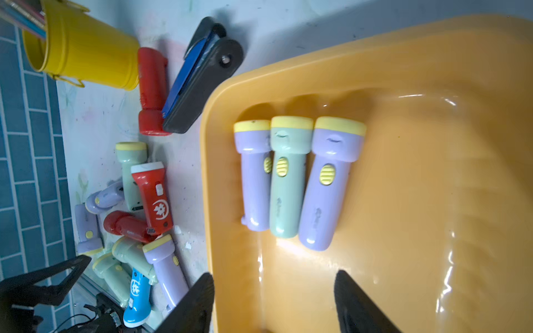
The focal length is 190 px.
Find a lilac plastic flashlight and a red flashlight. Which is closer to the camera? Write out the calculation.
Lilac plastic flashlight: at (337, 134), depth ≈ 16.3 cm
Red flashlight: at (148, 172), depth ≈ 31.3 cm
Comparison: 16.3 < 31.3
Closer to the camera: lilac plastic flashlight
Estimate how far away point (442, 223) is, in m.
0.169
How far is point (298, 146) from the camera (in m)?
0.184
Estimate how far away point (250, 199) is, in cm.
22.2
